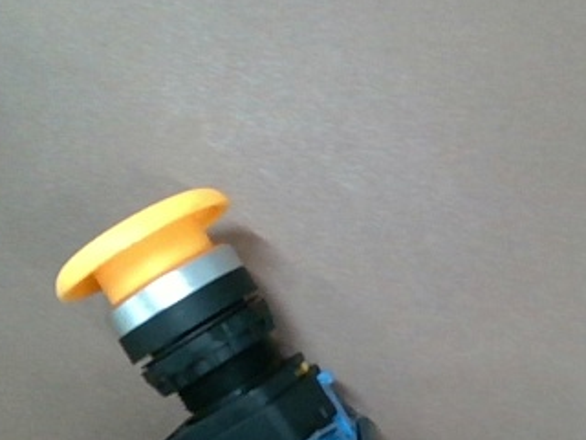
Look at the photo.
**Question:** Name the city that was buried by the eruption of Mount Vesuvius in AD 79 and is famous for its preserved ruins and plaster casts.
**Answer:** The city was Pompeii.

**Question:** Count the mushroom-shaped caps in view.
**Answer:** Just one

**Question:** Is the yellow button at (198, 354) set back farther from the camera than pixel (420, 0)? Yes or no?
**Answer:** No

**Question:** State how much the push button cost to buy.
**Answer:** I can't tell what the push button cost from a photo.

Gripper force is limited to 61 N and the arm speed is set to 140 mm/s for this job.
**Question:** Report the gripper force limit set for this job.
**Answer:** The gripper force limit is 61 N.

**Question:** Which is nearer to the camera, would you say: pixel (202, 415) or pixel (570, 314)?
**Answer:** Pixel (202, 415)

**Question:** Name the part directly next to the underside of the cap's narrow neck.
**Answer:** A silver ring sits directly next to the neck of the cap.

